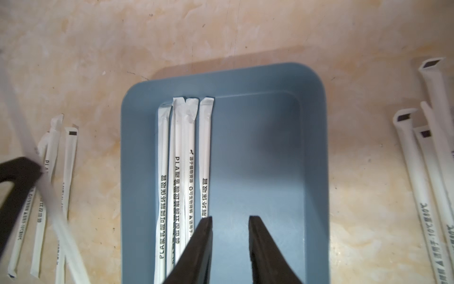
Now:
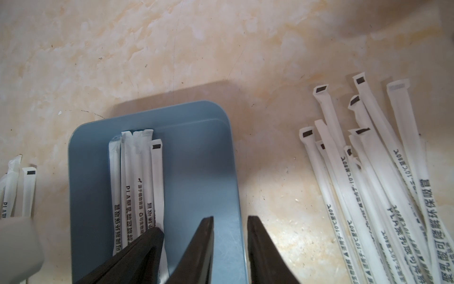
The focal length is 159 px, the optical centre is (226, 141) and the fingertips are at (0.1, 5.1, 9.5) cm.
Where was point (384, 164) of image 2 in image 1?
out of view
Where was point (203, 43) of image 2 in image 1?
[276, 1]
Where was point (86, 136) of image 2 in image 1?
[137, 98]
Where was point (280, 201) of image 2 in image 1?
[356, 192]
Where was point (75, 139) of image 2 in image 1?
[127, 100]
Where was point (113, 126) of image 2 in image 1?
[164, 90]
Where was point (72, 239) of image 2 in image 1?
[121, 204]
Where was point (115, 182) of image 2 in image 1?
[162, 150]
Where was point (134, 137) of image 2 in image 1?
[187, 105]
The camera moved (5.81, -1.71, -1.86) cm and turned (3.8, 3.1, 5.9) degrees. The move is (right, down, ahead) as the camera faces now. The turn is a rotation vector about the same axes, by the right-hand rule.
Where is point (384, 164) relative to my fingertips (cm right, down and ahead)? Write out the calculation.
In image 1: out of view, so can't triangulate
Depth by eye ~ 14.8 cm
Right of the camera = (x - centre x) * depth / focal length = (384 - 226) * 14.8 / 159 = 14.7 cm
Down from the camera = (y - centre y) * depth / focal length = (164 - 141) * 14.8 / 159 = 2.1 cm
Offset = (right, down, depth) - fingertips = (14.7, 2.1, 14.8) - (0.1, 5.1, 9.5) = (14.6, -3.0, 5.3) cm
Between the fingers? no
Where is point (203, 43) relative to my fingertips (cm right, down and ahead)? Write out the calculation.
In image 1: (276, 1)
Lens distortion: small
With the camera's turn undone = (276, 1) rotated by (-3.8, -3.1, -5.9) degrees = (251, 17)
Parallax in x = 251 - 203 = 48 px
Pixels from centre = 251 - 226 = 25 px
Depth = (focal length * move right - pixels from centre * move ahead) / parallax = (159 * 5.81 - 25 * (-1.86)) / 48 = (923.79 - (-46.5)) / 48 = 970.29 / 48 = 20.2 cm
Right of the camera ~ -2.9 cm
Down from the camera ~ -11.6 cm
Offset = (right, down, depth) - fingertips = (-2.9, -11.6, 20.2) - (0.1, 5.1, 9.5) = (-3.0, -16.7, 10.7) cm
Between the fingers? no
